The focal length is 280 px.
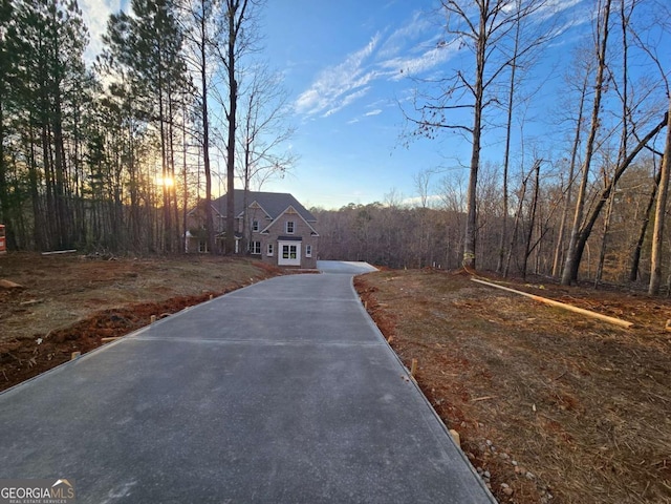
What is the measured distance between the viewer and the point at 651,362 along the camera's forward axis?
3.07 metres

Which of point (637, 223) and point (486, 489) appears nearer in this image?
point (486, 489)

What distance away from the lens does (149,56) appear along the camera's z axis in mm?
14367

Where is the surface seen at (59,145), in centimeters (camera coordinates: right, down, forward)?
(-1502, -578, 1538)

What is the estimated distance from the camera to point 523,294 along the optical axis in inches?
238

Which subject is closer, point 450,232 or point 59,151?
point 59,151

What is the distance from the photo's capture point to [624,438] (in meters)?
2.02

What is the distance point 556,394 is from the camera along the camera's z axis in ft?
8.37

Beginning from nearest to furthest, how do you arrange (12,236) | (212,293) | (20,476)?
(20,476), (212,293), (12,236)

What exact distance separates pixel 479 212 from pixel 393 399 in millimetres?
25252

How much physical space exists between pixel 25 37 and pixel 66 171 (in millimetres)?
6552

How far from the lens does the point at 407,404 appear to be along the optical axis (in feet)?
7.73

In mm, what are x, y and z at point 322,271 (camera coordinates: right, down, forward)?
(-1062, 1572, 22922)

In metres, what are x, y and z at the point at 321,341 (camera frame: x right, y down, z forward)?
(-0.19, 1.20, 3.79)

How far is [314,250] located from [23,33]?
67.0ft

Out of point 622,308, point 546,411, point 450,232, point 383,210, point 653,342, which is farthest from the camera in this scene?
point 383,210

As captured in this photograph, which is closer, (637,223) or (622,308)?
(622,308)

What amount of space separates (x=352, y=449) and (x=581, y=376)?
257 centimetres

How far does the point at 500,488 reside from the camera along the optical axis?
1635 millimetres

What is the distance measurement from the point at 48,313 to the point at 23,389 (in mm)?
2683

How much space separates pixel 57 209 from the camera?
51.4 ft

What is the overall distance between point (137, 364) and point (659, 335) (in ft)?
20.9

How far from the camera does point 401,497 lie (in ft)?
4.83
